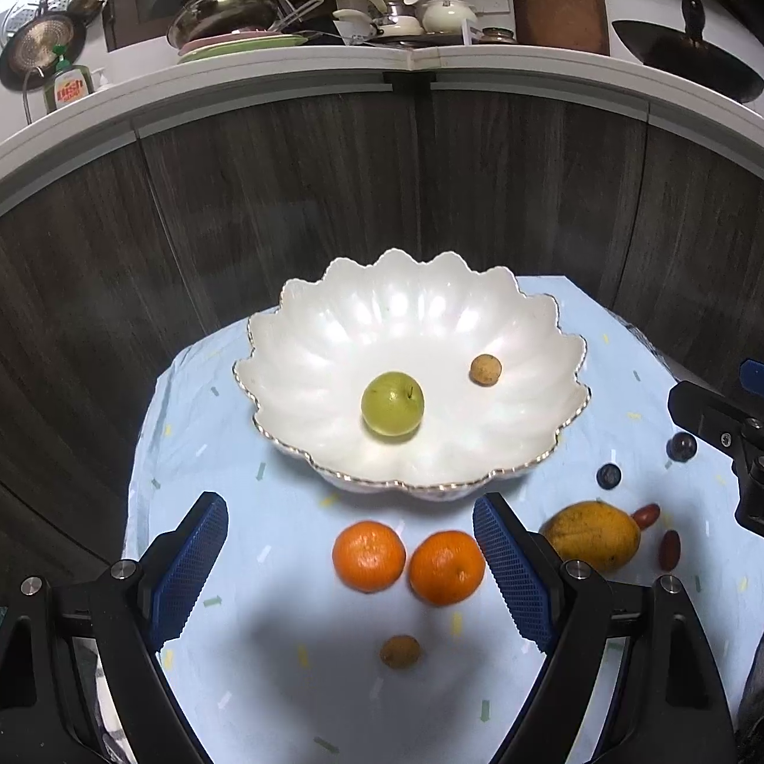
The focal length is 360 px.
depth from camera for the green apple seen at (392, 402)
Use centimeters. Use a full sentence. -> The green apple seen at (392, 402) is at a depth of 25.6cm.
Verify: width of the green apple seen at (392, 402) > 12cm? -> no
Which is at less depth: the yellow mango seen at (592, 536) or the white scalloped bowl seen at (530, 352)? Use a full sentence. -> Of the yellow mango seen at (592, 536) and the white scalloped bowl seen at (530, 352), nearest the camera position is the yellow mango.
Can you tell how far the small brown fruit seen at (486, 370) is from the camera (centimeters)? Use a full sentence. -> Seen from the camera, the small brown fruit seen at (486, 370) lies at a depth of 30.4cm.
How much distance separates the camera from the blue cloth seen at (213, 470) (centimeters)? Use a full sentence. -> The camera sees the blue cloth seen at (213, 470) at a depth of 28.2cm.
